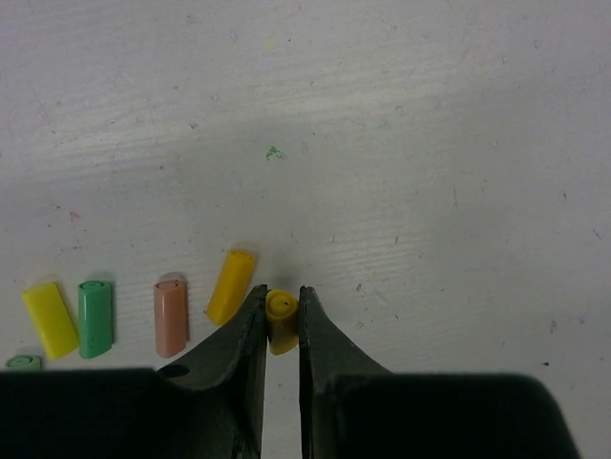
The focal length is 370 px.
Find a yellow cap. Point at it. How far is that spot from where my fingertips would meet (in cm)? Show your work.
Where the fingertips would meet: at (290, 294), depth ≈ 14.8 cm
Yellow cap: at (281, 303), depth ≈ 13.0 cm
Forward = object depth − fingertip depth = 13.0 − 14.8 = -1.8 cm
Right of the fingertips ≈ -0.2 cm
Down from the fingertips ≈ 0.0 cm
Distance = √(forward² + right² + down²) = √((-1.8)² + (-0.2)² + 0.0²) = 1.8 cm
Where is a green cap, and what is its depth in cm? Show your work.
Pixel: (94, 292)
Edges: (95, 281), (95, 356)
Size in pixels = 356 − 281 = 75 px
Physical size ≈ 3.2 cm
Depth = focal length × physical size ÷ size in pixels = 370 × 3.2 ÷ 75 = 15.8 cm
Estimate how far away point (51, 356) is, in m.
0.151
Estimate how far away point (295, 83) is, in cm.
14.5
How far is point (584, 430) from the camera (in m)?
0.198
